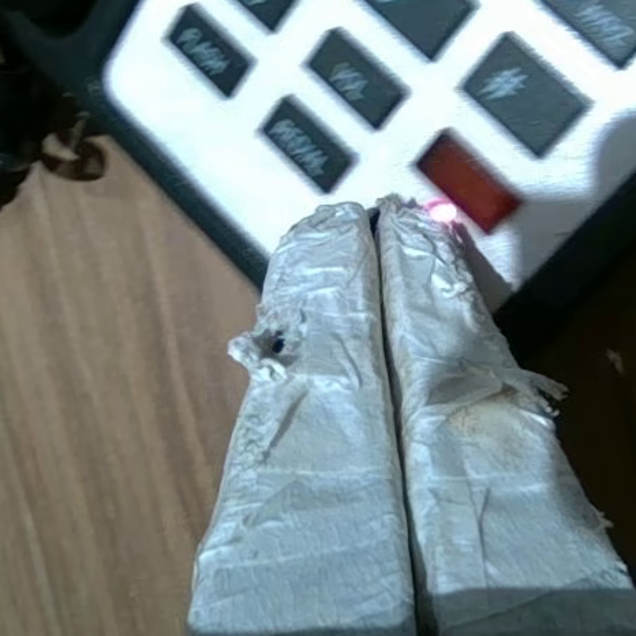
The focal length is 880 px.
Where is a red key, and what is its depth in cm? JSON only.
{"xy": [468, 180], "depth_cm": 12.7}
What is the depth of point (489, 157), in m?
0.125
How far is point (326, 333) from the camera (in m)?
0.099
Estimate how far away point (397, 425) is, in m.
0.091
